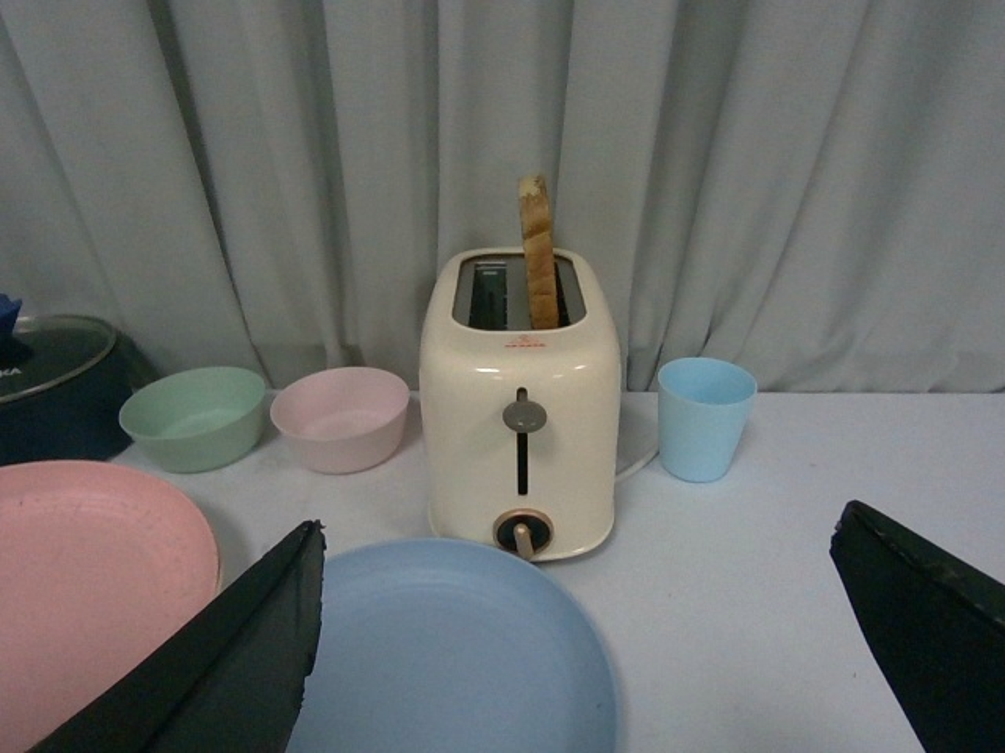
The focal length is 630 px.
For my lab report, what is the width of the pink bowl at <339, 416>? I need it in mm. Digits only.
114
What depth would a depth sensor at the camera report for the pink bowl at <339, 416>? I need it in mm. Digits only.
589
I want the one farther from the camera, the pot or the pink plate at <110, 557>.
pot
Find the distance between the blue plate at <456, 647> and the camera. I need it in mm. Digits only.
371
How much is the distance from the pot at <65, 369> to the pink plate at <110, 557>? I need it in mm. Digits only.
168
